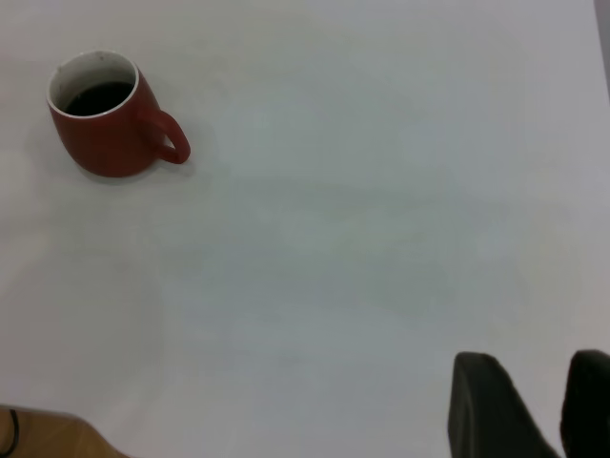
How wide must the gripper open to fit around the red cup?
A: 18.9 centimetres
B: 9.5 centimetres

B

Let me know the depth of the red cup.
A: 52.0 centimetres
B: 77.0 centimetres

A

